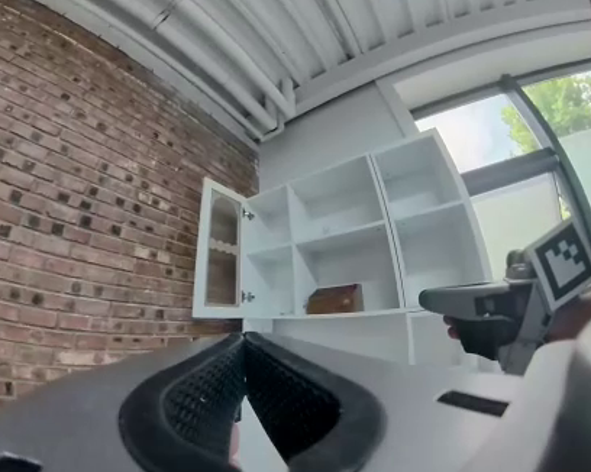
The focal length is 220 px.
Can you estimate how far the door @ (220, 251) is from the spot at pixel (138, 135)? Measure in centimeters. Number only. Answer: 67.1
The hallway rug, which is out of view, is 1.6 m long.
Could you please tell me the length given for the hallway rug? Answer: 1.6 m
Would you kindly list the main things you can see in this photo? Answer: I can see a brick wall, a white shelving unit with a glass-paned door, a brown wooden object, windows, ceiling pipes, and grippers, one with a black-and-white square marker.
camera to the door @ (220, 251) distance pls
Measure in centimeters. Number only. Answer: 94.7
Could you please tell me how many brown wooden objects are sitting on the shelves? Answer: There is one brown wooden object on the shelves.
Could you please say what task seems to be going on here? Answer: It looks like grippers are being used near a white cabinet, perhaps to handle something on its shelves or its door, though the exact task isn't clear.
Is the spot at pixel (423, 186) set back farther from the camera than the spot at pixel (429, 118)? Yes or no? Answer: no
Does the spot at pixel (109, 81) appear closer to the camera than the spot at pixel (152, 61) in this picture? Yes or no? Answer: yes
